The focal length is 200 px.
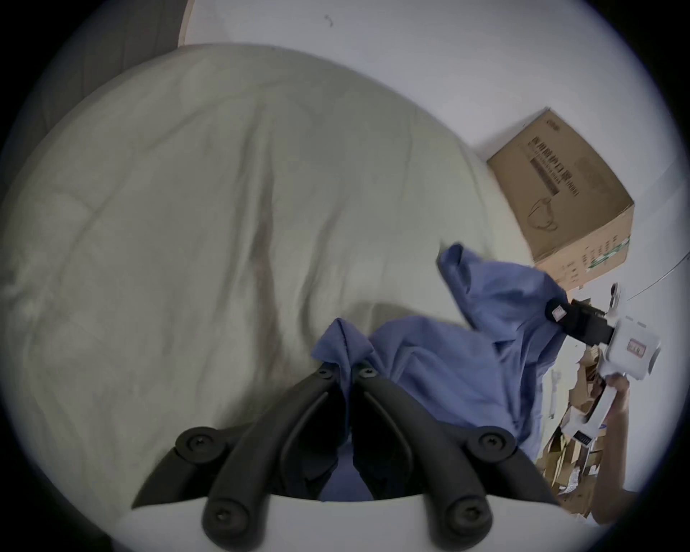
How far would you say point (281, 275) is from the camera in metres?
0.13

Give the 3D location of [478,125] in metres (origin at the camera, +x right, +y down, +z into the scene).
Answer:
(0.601, -0.684, 0.625)

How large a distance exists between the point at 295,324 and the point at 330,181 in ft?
0.43

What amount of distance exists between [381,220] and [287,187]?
0.293 feet

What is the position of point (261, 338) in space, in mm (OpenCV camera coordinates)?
(-48, 35, 107)

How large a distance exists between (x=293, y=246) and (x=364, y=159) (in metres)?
0.15

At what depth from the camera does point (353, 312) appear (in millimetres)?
139

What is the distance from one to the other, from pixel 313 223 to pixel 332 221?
0.056 feet

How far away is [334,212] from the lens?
0.535 ft

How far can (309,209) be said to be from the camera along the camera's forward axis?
0.502ft

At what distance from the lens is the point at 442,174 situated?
12.45 inches

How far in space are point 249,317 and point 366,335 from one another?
77mm

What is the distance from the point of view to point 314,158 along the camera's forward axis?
17.8 centimetres

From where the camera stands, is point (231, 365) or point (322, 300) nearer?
point (231, 365)

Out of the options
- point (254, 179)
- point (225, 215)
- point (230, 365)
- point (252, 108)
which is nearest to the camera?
point (230, 365)

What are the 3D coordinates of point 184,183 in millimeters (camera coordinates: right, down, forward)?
(-121, -70, 112)

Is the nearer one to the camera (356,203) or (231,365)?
(231,365)

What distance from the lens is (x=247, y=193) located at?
13.3cm

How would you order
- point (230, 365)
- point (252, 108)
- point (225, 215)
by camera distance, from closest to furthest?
point (230, 365)
point (225, 215)
point (252, 108)

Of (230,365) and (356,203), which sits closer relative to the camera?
(230,365)

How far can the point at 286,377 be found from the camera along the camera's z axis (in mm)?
106

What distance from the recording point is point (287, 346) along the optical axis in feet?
0.37

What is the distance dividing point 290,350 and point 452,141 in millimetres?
758
